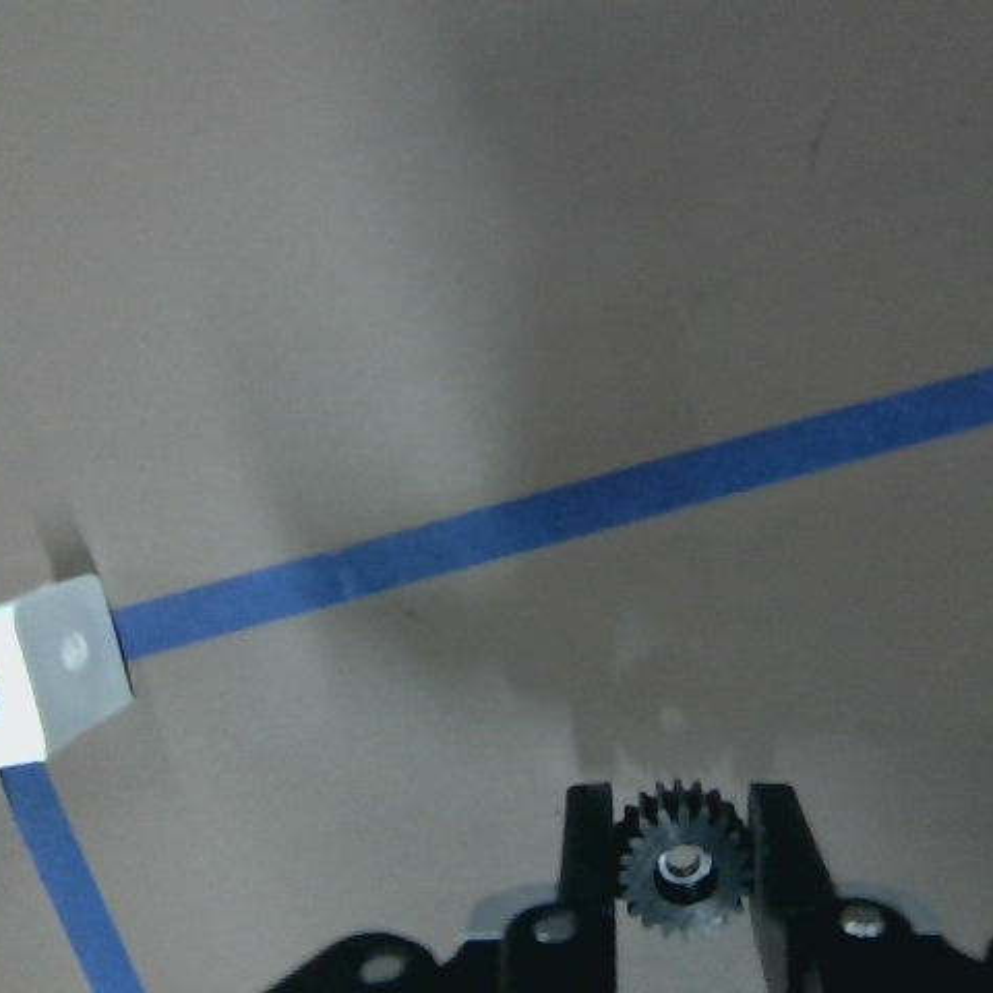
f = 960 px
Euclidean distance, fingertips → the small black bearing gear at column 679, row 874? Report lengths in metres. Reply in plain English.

That's about 0.012 metres.

